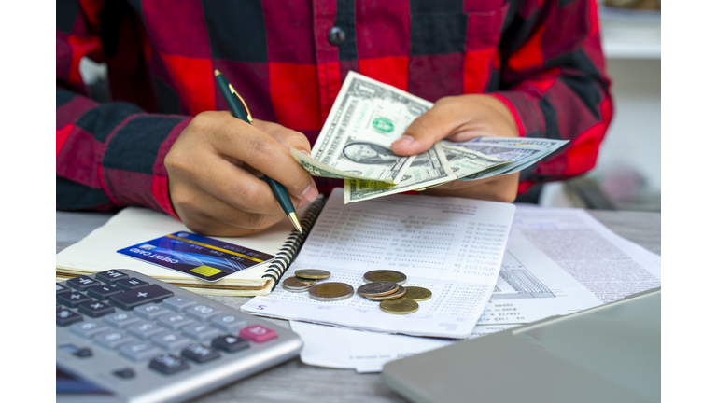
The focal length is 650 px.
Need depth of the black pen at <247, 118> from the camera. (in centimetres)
46.7cm.

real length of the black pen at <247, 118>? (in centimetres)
13.1cm.

